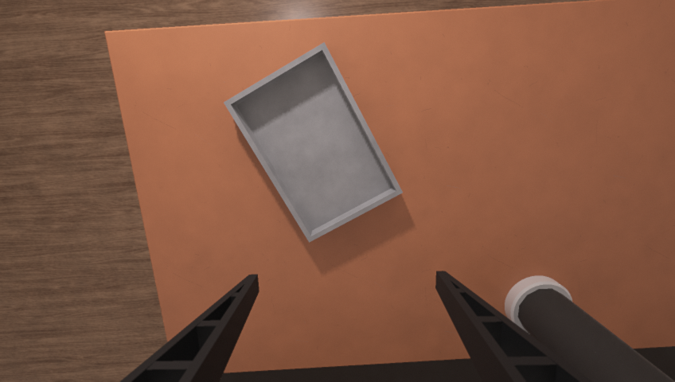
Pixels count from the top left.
- What distance separates the tray at [314, 143] from the camera? No need to be exact.
- 42 cm
- Along the viewing direction, how far away is the surface at [29, 79]? No need to be exact.
- 108 cm
- Please identify which of the surface at [638, 338] and the surface at [68, 200] is nearest the camera.
- the surface at [638, 338]
- So how far away from us is the surface at [57, 155] in this picture? No need to be exact.
- 114 cm
- How far off is the surface at [42, 142] from whoever took this picture? No need to be exact.
- 113 cm
- How far away does the surface at [245, 85] sit from the point where this was shot? No need to be exact.
- 41 cm
- Can you estimate how far the surface at [29, 79] is from the tray at [314, 143]? No need to be exact.
- 125 cm
- What is the distance between the camera and the surface at [21, 284]? No need to be exact.
- 125 cm
